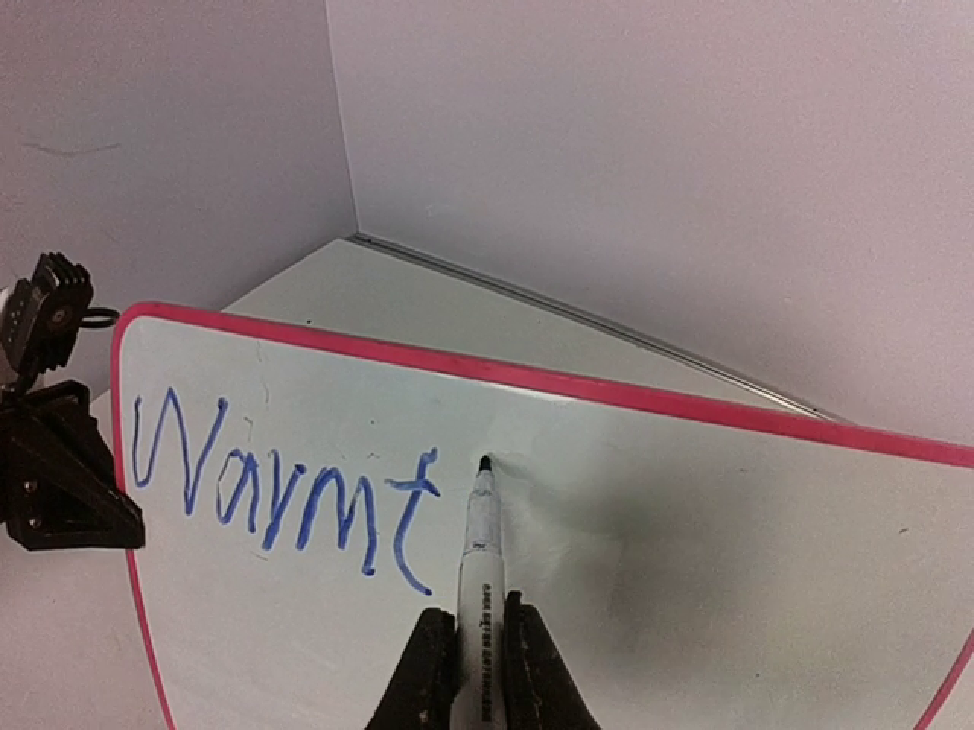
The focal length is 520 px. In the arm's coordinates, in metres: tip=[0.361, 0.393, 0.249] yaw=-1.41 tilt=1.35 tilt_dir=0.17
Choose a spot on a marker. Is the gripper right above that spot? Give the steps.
Marker: pixel (478, 703)
Going straight down, the gripper lands at: (486, 628)
Offset right in the image ~ -0.001 m
Offset up in the image ~ -0.019 m
Image right, in the arm's axes = (cos(yaw), sin(yaw)) = (cos(-1.41), sin(-1.41)) = (0.160, -0.987)
Image up, in the arm's axes = (-sin(yaw), cos(yaw)) = (0.987, 0.160)
Move = offset right * image right + offset up * image up = -0.001 * (0.160, -0.987) + (-0.019) * (0.987, 0.160) = (-0.019, -0.002) m
New position = tip + move = (0.361, 0.393) + (-0.019, -0.002) = (0.342, 0.391) m
Length of the move = sqrt((-0.019)**2 + (-0.002)**2) = 0.019 m
Lined up (within 0.02 m)? 0.019 < 0.02, so yes
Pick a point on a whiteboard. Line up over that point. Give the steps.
Whiteboard: pixel (708, 574)
Going straight down, the gripper lands at: (486, 628)
Offset right in the image ~ 0.064 m
Offset up in the image ~ 0.023 m
Image right, in the arm's axes = (cos(yaw), sin(yaw)) = (cos(-1.41), sin(-1.41)) = (0.160, -0.987)
Image up, in the arm's axes = (-sin(yaw), cos(yaw)) = (0.987, 0.160)
Move = offset right * image right + offset up * image up = 0.064 * (0.160, -0.987) + 0.023 * (0.987, 0.160) = (0.033, -0.059) m
New position = tip + move = (0.361, 0.393) + (0.033, -0.059) = (0.394, 0.334) m
Length of the move = sqrt(0.033**2 + (-0.059)**2) = 0.068 m
Lined up before moving (within 0.02 m)? 0.068 >= 0.02, so no
